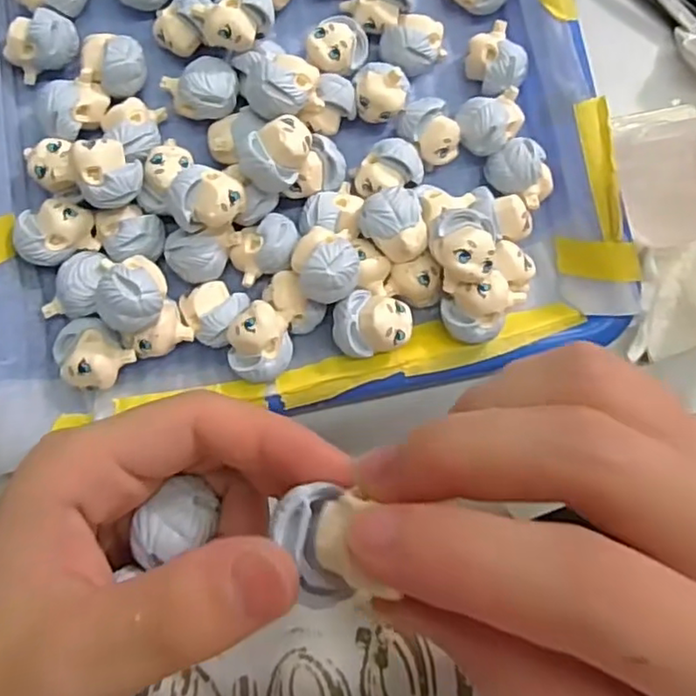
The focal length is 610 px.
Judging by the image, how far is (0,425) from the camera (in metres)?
0.209

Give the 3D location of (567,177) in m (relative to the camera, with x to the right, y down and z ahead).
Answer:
(0.090, -0.073, 0.250)

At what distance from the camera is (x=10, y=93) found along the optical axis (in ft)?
0.709

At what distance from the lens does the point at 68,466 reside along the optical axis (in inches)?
5.86

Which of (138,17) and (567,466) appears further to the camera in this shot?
(138,17)

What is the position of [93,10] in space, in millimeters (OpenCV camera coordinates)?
(-108, -142, 224)

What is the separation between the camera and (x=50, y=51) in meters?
0.207

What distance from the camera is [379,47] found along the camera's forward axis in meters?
0.237

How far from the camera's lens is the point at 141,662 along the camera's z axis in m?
0.135

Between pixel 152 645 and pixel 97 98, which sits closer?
pixel 152 645

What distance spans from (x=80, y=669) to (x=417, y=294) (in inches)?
6.05

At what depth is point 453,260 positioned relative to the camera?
217mm

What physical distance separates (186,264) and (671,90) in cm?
23.4

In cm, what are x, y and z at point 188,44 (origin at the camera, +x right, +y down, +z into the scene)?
(-6.4, -12.1, 21.7)

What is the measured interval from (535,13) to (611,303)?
0.122 metres

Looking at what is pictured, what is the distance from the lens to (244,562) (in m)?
0.138

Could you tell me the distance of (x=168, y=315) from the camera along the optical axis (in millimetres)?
224

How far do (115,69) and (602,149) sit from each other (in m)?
0.194

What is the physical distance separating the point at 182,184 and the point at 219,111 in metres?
0.039

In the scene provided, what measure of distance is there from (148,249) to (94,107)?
0.198ft

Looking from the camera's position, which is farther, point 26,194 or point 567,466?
point 26,194
